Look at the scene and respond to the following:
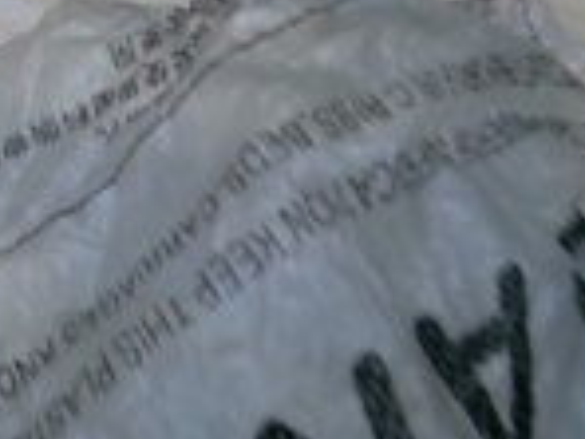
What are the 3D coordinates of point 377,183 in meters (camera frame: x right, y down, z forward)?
(0.007, -0.003, 0.072)

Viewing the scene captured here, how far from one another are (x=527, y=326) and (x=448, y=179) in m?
0.013

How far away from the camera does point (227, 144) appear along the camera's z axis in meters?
0.073

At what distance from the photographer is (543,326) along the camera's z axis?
0.072m

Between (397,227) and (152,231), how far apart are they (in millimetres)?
20

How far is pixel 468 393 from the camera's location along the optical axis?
0.068 m

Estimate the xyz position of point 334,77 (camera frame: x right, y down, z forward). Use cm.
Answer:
(0.3, -1.2, 7.8)

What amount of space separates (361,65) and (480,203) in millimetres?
16

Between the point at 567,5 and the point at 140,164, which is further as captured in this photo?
the point at 567,5

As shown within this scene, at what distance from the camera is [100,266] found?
2.77 inches

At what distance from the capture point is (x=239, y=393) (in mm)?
66

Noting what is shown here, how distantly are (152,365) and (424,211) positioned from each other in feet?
0.083

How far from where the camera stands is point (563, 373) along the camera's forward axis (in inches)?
2.82

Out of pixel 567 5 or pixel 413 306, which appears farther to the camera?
pixel 567 5

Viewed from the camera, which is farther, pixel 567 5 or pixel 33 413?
pixel 567 5

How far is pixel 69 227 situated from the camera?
69 mm

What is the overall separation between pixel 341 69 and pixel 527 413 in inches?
1.29

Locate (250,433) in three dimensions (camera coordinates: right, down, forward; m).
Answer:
(-0.003, 0.016, 0.065)

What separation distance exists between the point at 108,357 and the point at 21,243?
12 mm

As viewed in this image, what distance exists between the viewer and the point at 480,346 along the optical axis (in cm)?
7.0

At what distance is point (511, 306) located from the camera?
7.1 cm
